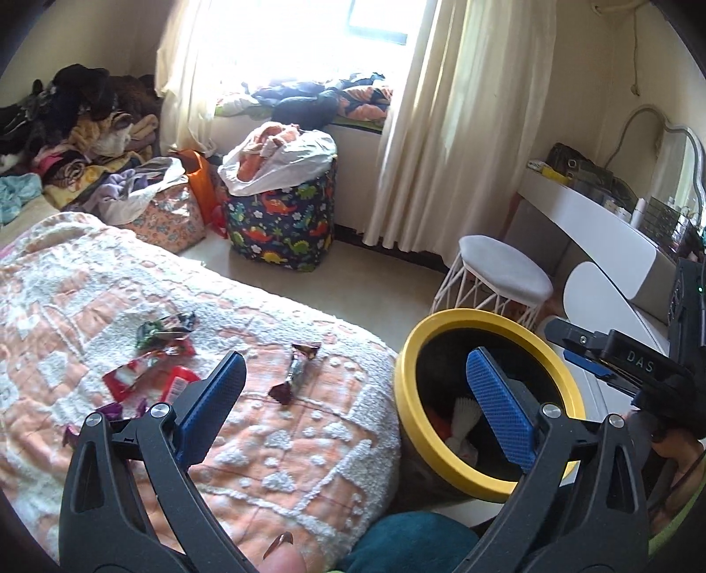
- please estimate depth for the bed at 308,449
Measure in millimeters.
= 195
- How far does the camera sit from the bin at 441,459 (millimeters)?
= 180
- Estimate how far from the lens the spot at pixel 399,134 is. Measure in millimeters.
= 1031
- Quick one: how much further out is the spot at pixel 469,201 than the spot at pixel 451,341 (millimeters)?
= 802
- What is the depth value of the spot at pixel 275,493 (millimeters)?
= 156
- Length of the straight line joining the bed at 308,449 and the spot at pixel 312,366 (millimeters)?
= 91
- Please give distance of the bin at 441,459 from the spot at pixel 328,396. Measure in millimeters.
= 122
